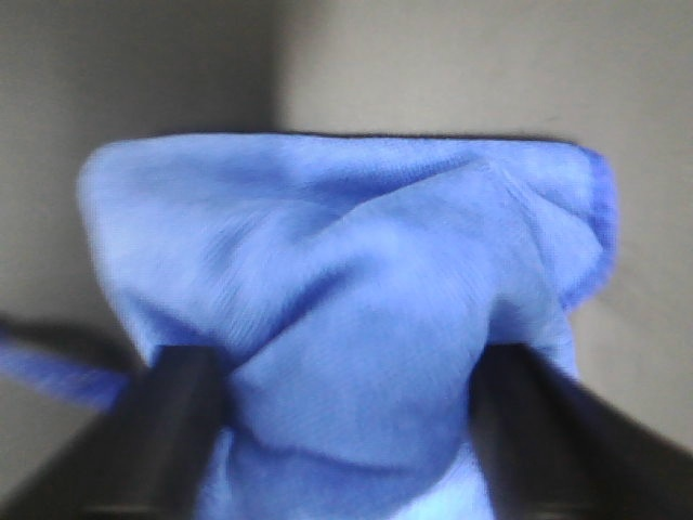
| estimated depth of the point at (x=319, y=301) | 4 inches |
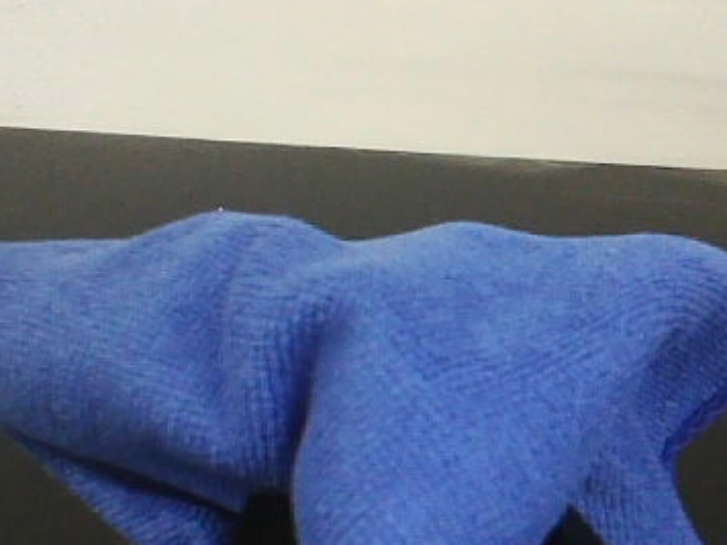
| estimated depth of the point at (x=609, y=231) | 29 inches |
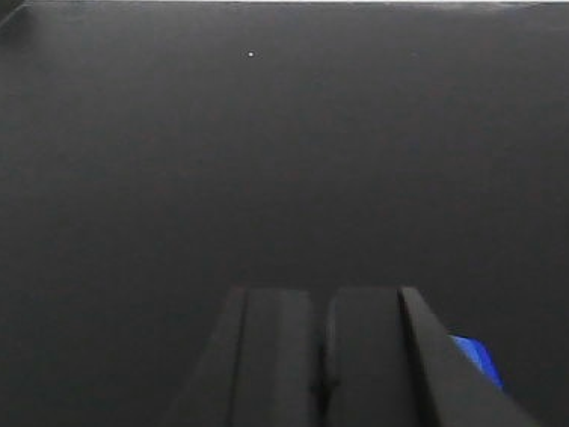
| estimated depth of the point at (x=337, y=166) | 21 inches |
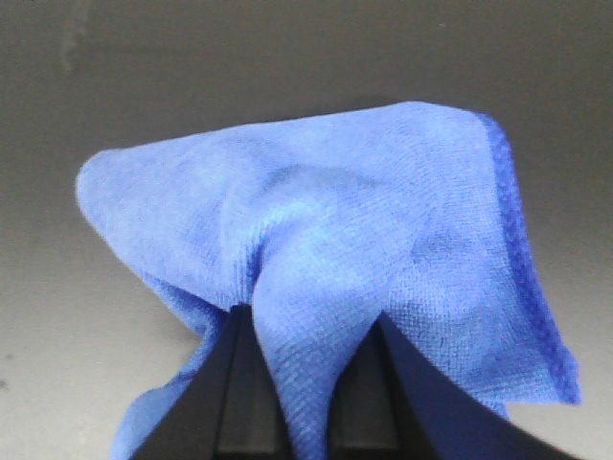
| estimated depth of the point at (x=506, y=278) | 6 inches |
